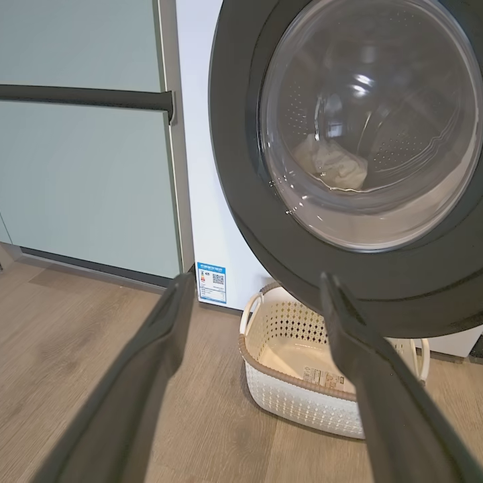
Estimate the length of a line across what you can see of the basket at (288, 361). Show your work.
Real span ~ 25.6 cm
Opposite edges: (257, 292), (320, 430)
Span in the image = sqrt((320 - 257)**2 + (430 - 292)**2) = 152 px
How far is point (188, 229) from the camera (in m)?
0.709
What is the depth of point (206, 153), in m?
0.580
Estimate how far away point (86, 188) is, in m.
0.705
